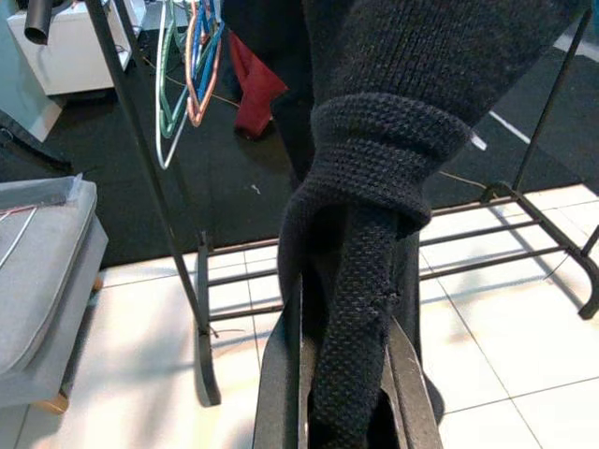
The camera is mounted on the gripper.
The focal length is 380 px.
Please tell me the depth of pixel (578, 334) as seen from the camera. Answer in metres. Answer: Roughly 0.999 m
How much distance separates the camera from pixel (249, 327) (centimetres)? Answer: Roughly 105.7 cm
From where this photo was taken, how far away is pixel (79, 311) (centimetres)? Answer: Roughly 87.2 cm
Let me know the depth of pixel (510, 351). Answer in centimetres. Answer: Roughly 97.2 cm
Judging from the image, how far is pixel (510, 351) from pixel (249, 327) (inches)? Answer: Roughly 27.1 in
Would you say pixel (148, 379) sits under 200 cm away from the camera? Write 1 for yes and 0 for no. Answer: 1
